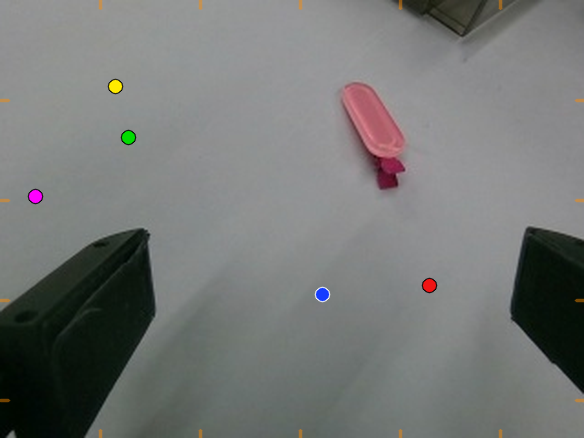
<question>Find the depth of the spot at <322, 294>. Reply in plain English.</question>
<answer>The estimated depth of the spot at <322, 294> from the camera is 13.2 cm.</answer>
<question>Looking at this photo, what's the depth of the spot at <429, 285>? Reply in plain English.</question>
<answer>The estimated depth of the spot at <429, 285> from the camera is 13.8 cm.</answer>
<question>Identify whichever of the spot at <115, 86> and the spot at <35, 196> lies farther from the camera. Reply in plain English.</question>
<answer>Measured from the camera, the farther of the spot at <115, 86> and the spot at <35, 196> is the spot at <115, 86>.</answer>
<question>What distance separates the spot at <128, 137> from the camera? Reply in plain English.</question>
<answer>The range from the camera to the spot at <128, 137> is 15.1 cm.</answer>
